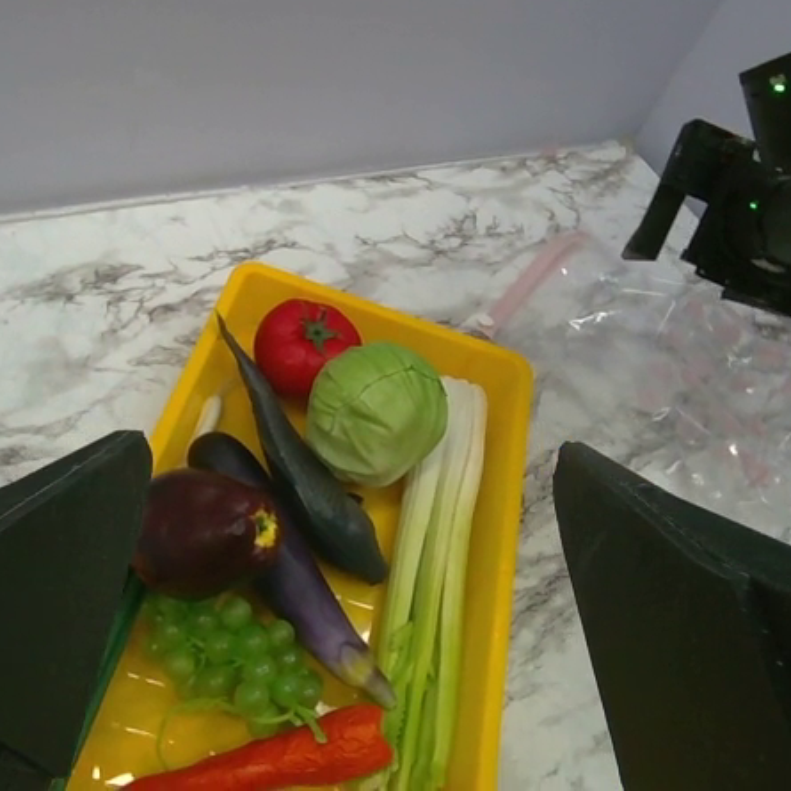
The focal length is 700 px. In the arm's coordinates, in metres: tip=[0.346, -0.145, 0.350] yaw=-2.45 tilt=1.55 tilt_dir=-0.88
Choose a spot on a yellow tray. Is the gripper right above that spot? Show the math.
Yellow tray: pixel (118, 751)
Going straight down, the gripper lands at: (211, 750)
Gap right in the image ≈ -0.051 m
Gap up in the image ≈ -0.003 m
Image right, in the arm's axes = (cos(yaw), sin(yaw)) = (cos(-2.45), sin(-2.45)) = (-0.770, -0.638)
Image up, in the arm's axes = (-sin(yaw), cos(yaw)) = (0.638, -0.770)
Move = gap right · image right + gap up · image up = -0.051 · (-0.770, -0.638) + (-0.003) · (0.638, -0.770) = (0.037, 0.035) m
Target = tip + move = (0.346, -0.145) + (0.037, 0.035) = (0.383, -0.110) m
Length of the move = √(0.037² + 0.035²) = 0.051 m
Lined up (within 0.02 m)? 0.051 ≥ 0.02, so no
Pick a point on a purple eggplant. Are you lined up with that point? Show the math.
Purple eggplant: pixel (292, 587)
Going straight down, the gripper lands at: (211, 750)
Gap right in the image ≈ 0.033 m
Gap up in the image ≈ 0.085 m
Image right, in the arm's axes = (cos(yaw), sin(yaw)) = (cos(-2.45), sin(-2.45)) = (-0.770, -0.638)
Image up, in the arm's axes = (-sin(yaw), cos(yaw)) = (0.638, -0.770)
Move = gap right · image right + gap up · image up = 0.033 · (-0.770, -0.638) + 0.085 · (0.638, -0.770) = (0.029, -0.087) m
Target = tip + move = (0.346, -0.145) + (0.029, -0.087) = (0.375, -0.232) m
Length of the move = √(0.029² + (-0.087)²) = 0.092 m
Lined up (within 0.02 m)? 0.092 ≥ 0.02, so no
